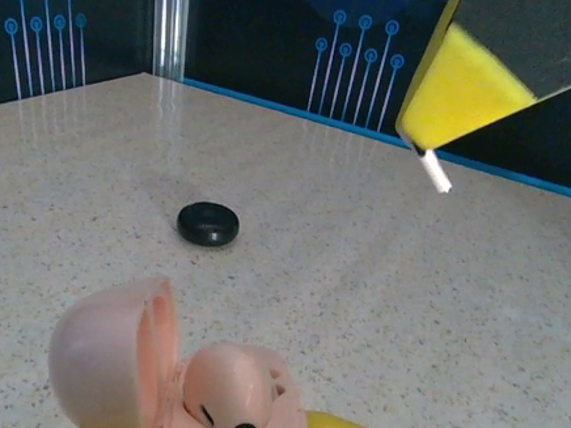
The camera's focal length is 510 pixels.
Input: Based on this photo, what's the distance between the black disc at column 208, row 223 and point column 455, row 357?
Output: Roughly 19.4cm in a straight line.
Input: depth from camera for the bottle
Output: No bottle in view, so I can't say.
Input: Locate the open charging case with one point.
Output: No open charging case in view, so I can't say.
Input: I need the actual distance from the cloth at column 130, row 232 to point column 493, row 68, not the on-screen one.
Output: The camera can't see the cloth from here.
